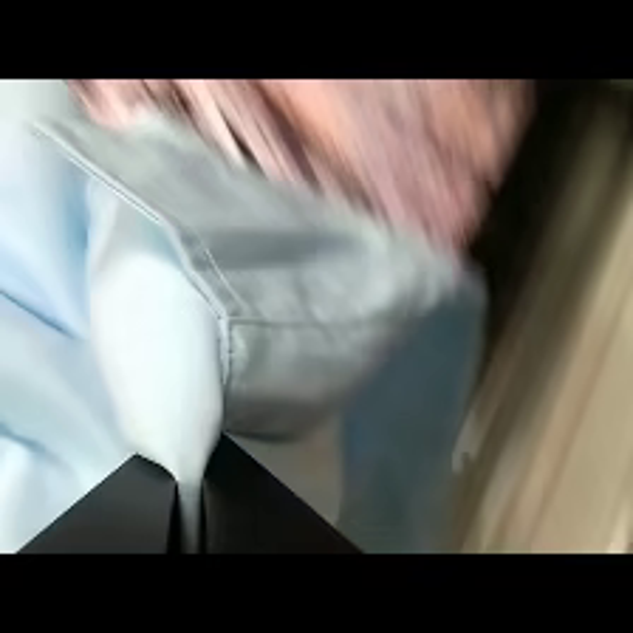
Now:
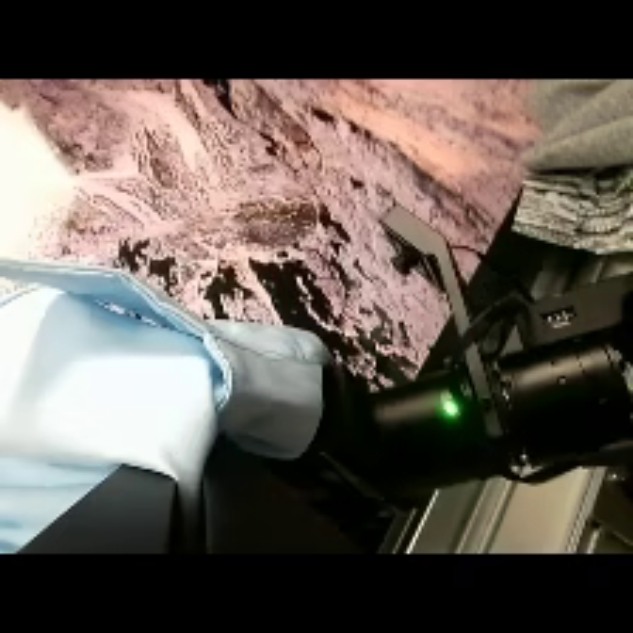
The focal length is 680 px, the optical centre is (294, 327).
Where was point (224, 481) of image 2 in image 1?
on the gripper
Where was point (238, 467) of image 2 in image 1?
on the gripper
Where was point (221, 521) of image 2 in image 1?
on the gripper
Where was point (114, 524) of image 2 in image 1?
on the gripper
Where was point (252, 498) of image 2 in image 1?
on the gripper
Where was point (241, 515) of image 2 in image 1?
on the gripper
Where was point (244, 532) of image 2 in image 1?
on the gripper
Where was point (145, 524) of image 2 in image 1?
on the gripper
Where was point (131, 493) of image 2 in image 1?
on the gripper
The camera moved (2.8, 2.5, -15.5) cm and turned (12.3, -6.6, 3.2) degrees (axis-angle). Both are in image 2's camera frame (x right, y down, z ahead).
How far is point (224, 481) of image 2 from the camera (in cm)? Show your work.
In image 1: it moves with the camera, so can't triangulate
Depth ≈ 12.5 cm
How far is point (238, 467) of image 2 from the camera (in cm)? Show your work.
In image 1: it moves with the camera, so can't triangulate
Depth ≈ 13.2 cm
